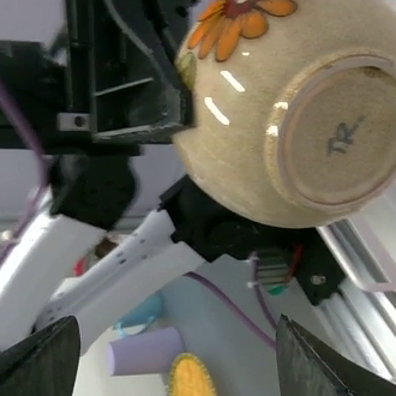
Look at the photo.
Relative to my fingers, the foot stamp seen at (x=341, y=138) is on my right.
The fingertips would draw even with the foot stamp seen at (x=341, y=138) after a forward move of 7 centimeters.
